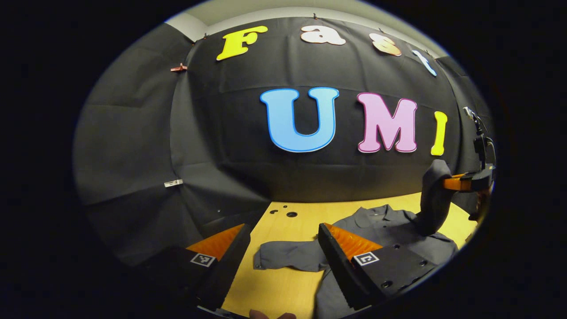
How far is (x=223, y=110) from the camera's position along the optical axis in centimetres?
57.5

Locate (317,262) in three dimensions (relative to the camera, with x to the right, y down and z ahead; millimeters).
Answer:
(102, 331, 312)

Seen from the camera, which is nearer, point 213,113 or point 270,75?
point 270,75

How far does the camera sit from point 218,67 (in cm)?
50.8

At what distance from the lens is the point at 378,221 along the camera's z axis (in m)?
0.460

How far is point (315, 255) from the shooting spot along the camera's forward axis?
0.342 meters

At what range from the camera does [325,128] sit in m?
0.560

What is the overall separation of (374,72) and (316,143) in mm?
514

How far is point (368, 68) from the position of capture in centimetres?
43.3

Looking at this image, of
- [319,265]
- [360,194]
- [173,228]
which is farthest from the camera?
[360,194]

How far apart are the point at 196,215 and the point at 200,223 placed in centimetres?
5.7

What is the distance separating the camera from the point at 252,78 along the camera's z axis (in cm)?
51.9

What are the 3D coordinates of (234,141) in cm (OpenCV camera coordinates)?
(-22.4, -11.4, 62.6)

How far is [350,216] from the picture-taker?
0.542 m

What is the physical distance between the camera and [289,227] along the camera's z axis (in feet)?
1.721

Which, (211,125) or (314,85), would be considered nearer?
(314,85)

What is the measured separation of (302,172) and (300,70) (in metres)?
0.536

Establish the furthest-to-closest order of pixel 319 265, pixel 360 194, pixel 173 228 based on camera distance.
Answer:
pixel 360 194 > pixel 173 228 > pixel 319 265

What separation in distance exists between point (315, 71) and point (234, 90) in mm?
376

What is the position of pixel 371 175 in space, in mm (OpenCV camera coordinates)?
(447, 70, 617)

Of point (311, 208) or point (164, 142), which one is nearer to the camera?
point (164, 142)

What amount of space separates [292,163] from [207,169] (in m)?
0.420

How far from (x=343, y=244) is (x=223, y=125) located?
2.181 feet
